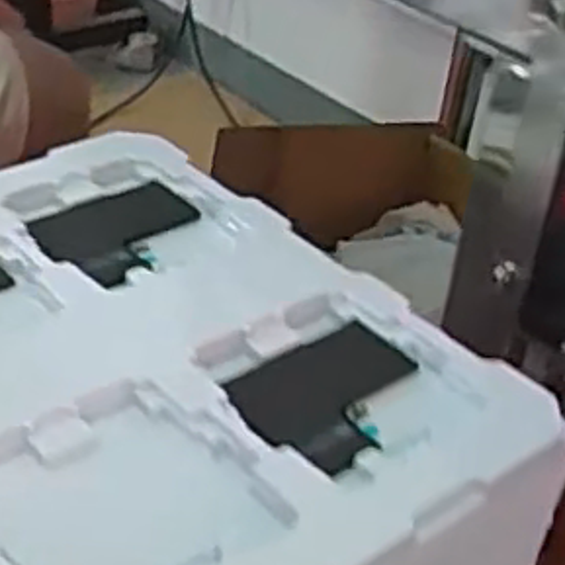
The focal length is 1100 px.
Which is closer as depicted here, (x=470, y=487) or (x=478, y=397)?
(x=470, y=487)

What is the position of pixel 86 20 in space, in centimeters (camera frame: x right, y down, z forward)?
(-35.7, -47.6, 203.7)

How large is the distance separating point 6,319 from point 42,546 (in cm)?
12.1

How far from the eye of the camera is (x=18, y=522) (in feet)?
1.14

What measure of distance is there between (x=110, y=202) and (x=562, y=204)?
0.669 ft

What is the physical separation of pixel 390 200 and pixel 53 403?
734 mm

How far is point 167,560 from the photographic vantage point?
341mm

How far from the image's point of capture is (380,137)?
3.493ft

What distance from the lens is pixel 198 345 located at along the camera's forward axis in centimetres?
42.3

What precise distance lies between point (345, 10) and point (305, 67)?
140 millimetres

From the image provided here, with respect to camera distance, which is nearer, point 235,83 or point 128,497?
point 128,497

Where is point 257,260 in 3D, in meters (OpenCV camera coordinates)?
(-0.011, -0.009, 0.476)

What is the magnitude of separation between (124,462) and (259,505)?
0.173 feet

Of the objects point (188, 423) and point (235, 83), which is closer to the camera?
point (188, 423)

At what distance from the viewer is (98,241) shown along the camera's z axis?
49.3cm

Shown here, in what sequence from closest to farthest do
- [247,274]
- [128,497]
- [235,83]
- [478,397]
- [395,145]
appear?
[128,497], [478,397], [247,274], [395,145], [235,83]

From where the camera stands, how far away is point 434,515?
0.36 meters

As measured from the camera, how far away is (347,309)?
458 millimetres

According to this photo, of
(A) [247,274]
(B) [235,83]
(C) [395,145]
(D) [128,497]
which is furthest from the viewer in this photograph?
(B) [235,83]

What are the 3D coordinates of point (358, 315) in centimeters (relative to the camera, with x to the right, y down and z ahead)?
(3.1, 1.4, 45.7)

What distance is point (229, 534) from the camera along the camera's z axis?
0.35 meters

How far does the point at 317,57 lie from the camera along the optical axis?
1.91 m

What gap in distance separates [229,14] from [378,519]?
168.0cm
